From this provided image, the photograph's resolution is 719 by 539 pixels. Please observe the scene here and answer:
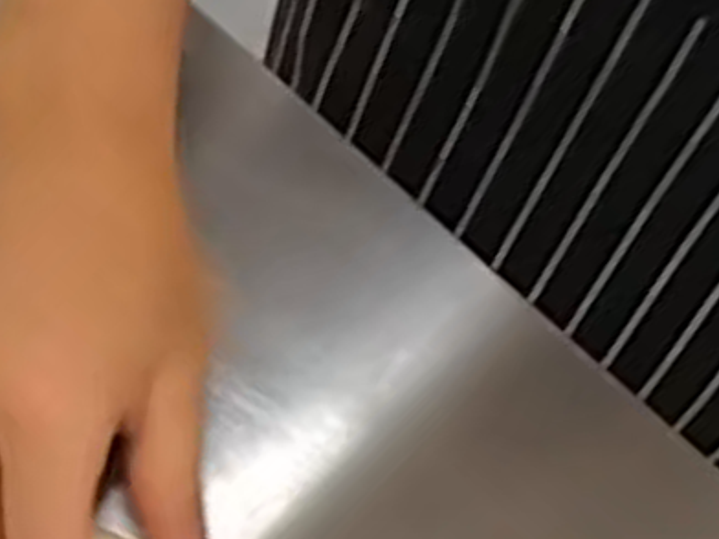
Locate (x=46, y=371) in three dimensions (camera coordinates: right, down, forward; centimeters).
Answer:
(-7.6, 2.5, 32.3)

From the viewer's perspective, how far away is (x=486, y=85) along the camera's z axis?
659 millimetres

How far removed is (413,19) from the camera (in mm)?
653

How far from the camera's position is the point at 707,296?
68.4cm

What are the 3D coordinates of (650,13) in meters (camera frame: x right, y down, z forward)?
(0.116, -0.104, 0.593)

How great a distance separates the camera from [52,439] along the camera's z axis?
32.4 cm

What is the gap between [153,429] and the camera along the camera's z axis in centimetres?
35.6

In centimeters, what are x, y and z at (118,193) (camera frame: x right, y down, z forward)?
(-6.3, -2.0, 35.5)

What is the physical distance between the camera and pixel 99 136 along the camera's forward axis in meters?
0.36

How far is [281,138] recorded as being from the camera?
721 mm

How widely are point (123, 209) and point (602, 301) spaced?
398 mm

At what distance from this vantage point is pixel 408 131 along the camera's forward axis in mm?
691

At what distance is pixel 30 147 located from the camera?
0.36 m

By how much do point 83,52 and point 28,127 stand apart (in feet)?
0.08
